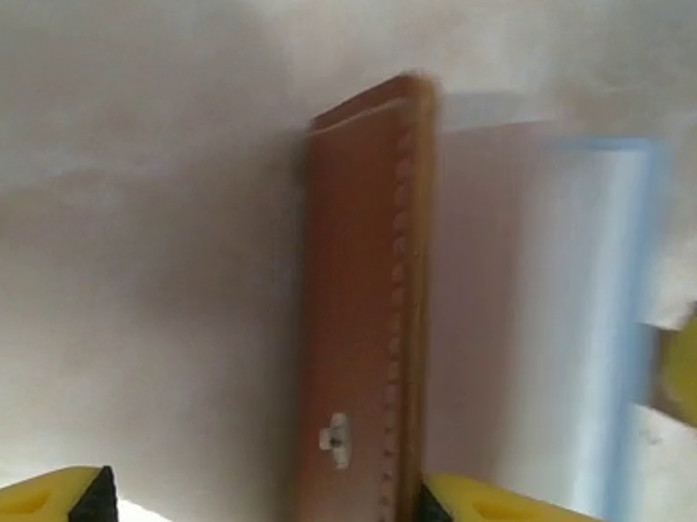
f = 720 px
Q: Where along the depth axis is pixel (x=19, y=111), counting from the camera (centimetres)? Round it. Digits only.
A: 12
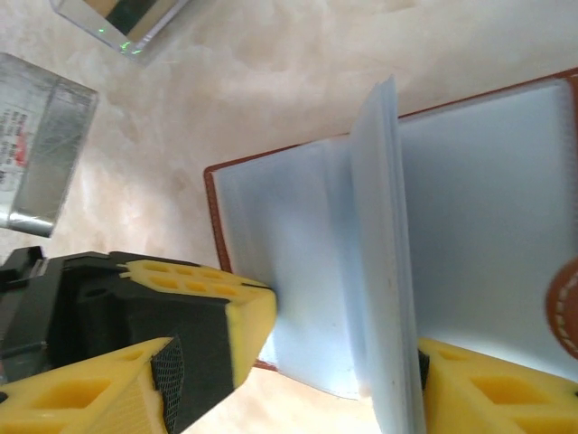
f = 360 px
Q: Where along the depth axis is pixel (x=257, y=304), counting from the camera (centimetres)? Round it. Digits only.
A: 14
